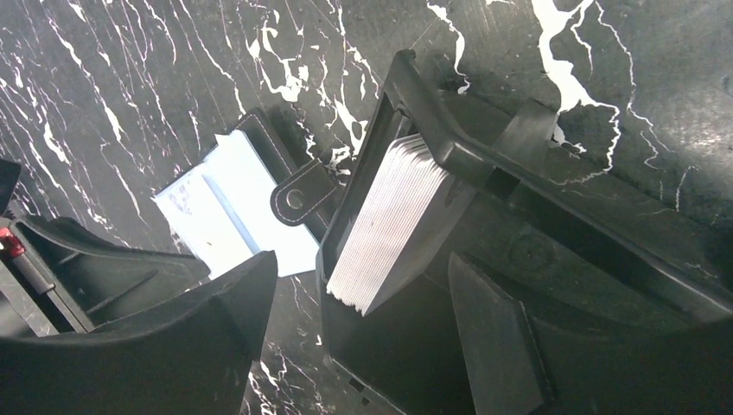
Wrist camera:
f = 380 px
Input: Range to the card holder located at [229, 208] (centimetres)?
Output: 25.2
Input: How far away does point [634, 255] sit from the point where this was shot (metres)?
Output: 0.086
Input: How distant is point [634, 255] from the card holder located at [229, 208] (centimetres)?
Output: 22.7
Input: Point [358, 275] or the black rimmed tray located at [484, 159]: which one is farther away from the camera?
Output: point [358, 275]
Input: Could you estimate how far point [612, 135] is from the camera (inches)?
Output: 5.7
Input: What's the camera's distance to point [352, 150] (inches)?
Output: 8.1
